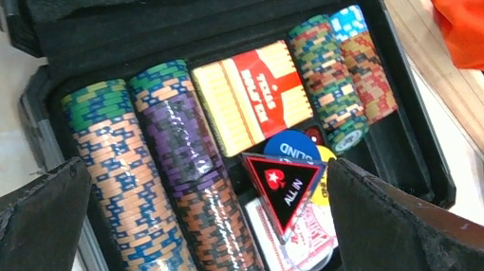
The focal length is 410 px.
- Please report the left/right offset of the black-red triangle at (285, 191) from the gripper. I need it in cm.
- Right: 5.5 cm.
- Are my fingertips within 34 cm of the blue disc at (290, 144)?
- Yes.
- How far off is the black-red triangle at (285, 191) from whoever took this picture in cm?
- 29.0 cm.
